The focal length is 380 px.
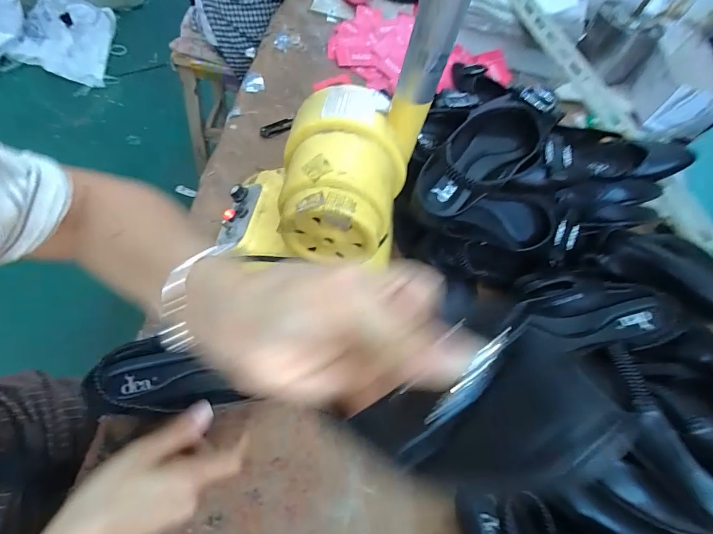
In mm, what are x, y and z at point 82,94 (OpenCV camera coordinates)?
(-1153, -727, 1600)

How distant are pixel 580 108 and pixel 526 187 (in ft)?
1.502

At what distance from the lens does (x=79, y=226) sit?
266mm

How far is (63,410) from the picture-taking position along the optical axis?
42.7 cm

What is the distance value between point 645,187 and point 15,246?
2.327 feet

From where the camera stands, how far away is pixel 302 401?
6.80 inches

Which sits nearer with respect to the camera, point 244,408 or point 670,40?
point 244,408

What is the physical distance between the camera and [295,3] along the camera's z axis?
0.791m

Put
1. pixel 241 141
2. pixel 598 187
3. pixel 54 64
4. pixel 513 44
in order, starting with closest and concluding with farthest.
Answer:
pixel 598 187
pixel 241 141
pixel 513 44
pixel 54 64

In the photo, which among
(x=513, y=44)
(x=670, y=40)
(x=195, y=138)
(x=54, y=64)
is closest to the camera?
(x=513, y=44)

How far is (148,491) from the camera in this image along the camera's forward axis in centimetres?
27.7

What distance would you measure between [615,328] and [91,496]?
50.9 centimetres

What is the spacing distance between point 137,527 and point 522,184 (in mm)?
490

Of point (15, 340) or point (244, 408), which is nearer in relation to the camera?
point (244, 408)

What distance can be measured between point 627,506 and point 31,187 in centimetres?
51.9

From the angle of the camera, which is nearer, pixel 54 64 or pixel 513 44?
pixel 513 44

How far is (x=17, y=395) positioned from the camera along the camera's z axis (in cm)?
41.8

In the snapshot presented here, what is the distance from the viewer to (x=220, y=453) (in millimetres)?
328

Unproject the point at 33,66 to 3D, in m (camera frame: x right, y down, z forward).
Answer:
(-1.330, -0.825, 1.568)

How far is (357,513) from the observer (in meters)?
0.367

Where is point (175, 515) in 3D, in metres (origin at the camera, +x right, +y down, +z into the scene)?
(-0.140, 0.193, 0.296)

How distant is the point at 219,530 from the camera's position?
0.340 metres

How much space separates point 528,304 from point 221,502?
0.393 meters
